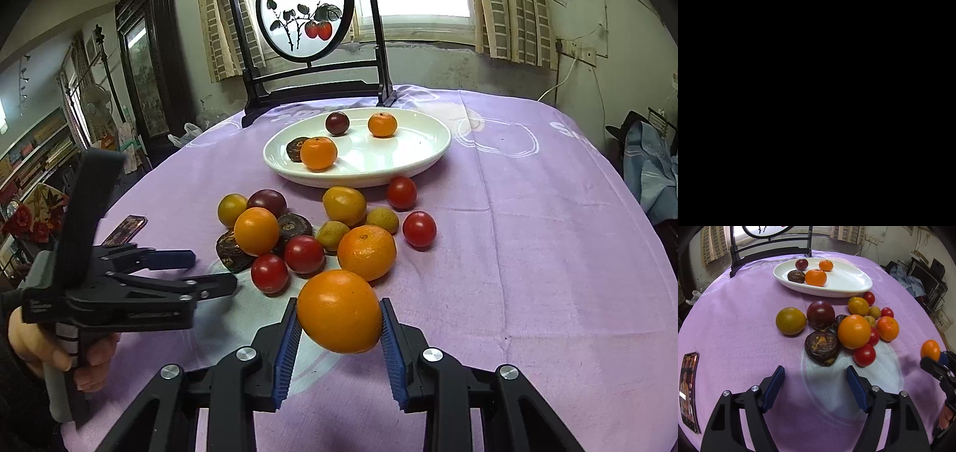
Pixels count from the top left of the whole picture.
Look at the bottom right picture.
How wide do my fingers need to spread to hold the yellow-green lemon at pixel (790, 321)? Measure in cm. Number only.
3.9
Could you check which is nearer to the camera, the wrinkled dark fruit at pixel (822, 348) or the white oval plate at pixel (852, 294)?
wrinkled dark fruit
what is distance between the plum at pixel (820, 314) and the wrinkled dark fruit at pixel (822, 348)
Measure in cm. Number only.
4.6
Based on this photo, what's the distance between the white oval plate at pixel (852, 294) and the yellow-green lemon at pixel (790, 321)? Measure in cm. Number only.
12.2
